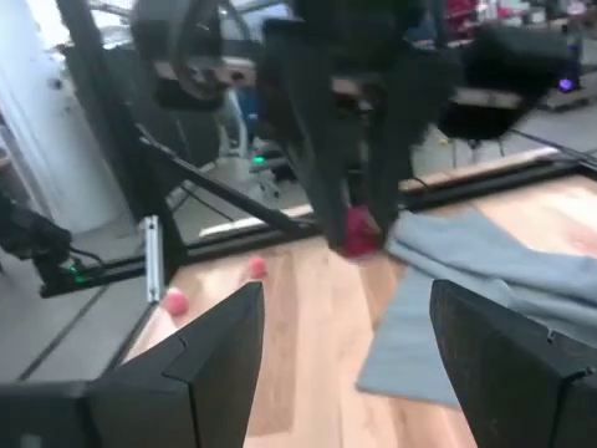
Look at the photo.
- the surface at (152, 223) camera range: 0.708 metres
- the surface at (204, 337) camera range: 0.072 metres
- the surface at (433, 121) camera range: 0.170 metres
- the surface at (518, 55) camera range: 0.165 metres
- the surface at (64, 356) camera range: 2.206 metres
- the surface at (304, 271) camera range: 0.615 metres
